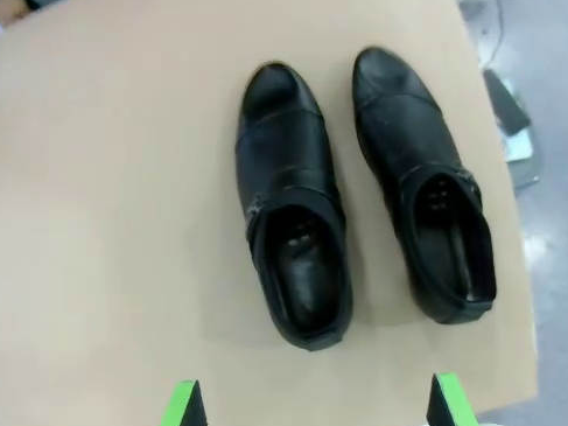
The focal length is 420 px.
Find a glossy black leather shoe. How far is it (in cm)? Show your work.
Position in the image: (433, 197)
Edge pixels: (385, 197), (463, 168)
Size in the image = √((463 − 385)² + (197 − 168)²) = 83 px
Physical size ≈ 6.8 cm
Distance from the camera = focal length × physical size ÷ size in the image = 420 × 6.8 ÷ 83 = 34.4 cm
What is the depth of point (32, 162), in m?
0.418
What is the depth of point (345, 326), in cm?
32.4
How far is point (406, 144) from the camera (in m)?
0.335
